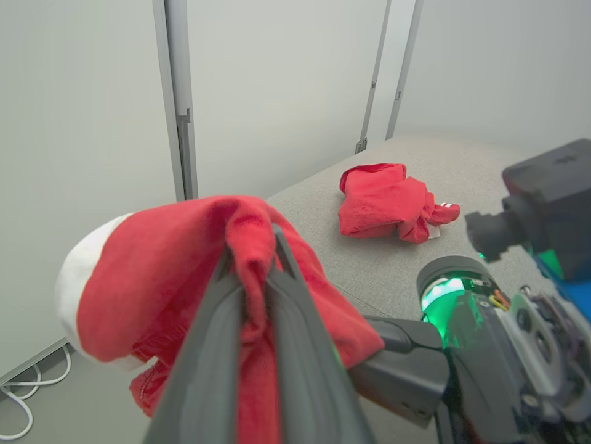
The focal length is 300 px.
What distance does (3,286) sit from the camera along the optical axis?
475mm

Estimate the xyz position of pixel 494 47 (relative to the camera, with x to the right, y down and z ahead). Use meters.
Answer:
(0.697, -0.612, 1.078)

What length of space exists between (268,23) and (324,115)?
0.46 m

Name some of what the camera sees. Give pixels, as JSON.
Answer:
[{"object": "cloth", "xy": [165, 277]}]

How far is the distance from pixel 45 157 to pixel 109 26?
25.7cm

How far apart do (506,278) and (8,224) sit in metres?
0.79

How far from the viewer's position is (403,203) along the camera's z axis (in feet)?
1.48

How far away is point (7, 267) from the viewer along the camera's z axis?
0.47 meters

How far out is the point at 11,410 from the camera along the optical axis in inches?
21.11

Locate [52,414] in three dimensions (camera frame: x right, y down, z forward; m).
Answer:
(-0.484, 0.389, 0.547)

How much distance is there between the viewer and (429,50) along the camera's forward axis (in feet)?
3.97

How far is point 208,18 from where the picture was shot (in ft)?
2.06

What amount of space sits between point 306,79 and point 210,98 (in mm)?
406

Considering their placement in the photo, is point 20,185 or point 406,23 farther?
point 406,23

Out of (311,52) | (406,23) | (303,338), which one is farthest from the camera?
(406,23)

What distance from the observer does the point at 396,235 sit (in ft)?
1.69

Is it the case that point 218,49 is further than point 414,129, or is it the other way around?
point 414,129

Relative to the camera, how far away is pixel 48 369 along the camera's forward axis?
618 millimetres
